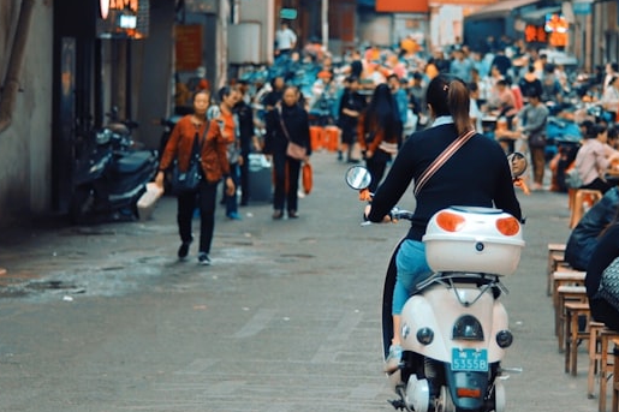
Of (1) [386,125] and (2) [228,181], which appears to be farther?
(1) [386,125]

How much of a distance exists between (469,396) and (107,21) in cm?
1659

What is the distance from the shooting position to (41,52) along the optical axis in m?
24.2

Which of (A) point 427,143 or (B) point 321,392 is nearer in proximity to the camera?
(A) point 427,143

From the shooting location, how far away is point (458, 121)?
32.3ft

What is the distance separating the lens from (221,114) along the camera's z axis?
24.0 metres

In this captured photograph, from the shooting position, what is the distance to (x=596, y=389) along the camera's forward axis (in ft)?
40.1

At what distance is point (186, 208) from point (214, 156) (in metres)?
0.72

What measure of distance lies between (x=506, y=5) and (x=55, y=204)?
177 feet

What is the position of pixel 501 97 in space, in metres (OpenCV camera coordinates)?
(3.90, -2.19, 37.47)

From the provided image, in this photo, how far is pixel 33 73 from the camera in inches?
937

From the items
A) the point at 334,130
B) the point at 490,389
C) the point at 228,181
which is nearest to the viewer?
the point at 490,389

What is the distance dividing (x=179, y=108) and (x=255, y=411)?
18469 millimetres

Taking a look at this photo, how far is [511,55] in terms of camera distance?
70.3m

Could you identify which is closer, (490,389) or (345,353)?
(490,389)

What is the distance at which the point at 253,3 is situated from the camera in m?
53.9

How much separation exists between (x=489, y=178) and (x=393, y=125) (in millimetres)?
14974

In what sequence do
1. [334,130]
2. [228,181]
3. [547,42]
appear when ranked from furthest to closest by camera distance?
[547,42], [334,130], [228,181]

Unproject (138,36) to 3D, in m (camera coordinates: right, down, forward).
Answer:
(-2.50, -2.49, 27.26)

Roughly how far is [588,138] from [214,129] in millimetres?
7425

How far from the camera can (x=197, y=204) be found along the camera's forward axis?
64.8 ft

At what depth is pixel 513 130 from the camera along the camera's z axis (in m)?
33.9

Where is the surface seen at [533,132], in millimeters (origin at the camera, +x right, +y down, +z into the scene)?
(3708, -1215, 30684)
